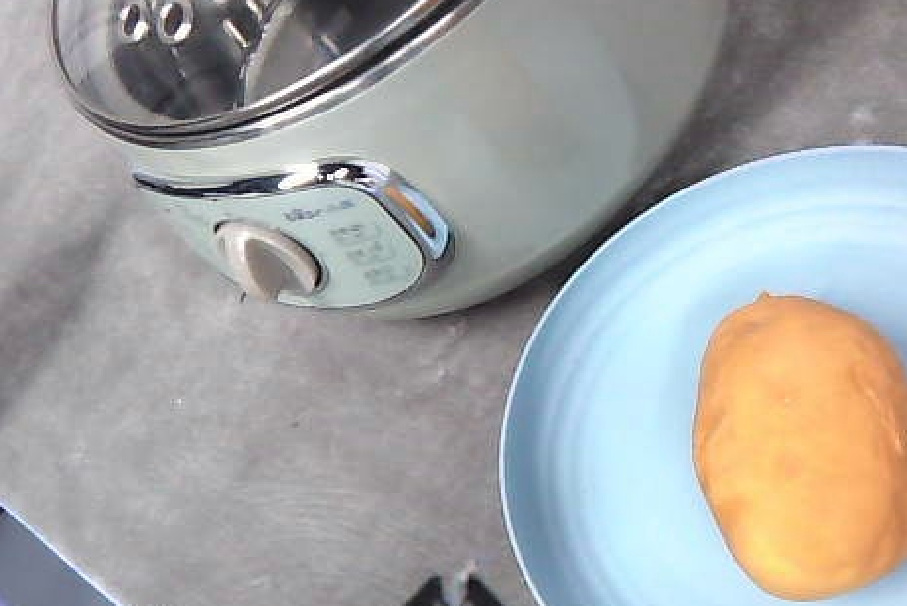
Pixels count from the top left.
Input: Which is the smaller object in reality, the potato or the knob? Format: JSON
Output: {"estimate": "knob"}
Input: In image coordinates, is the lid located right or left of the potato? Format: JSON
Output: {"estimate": "left"}
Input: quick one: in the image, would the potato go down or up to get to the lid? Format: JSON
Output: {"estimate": "up"}
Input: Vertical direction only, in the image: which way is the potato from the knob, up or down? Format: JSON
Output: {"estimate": "down"}
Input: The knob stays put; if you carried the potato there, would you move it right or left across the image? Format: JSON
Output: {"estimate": "left"}
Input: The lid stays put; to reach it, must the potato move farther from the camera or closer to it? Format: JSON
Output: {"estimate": "farther"}
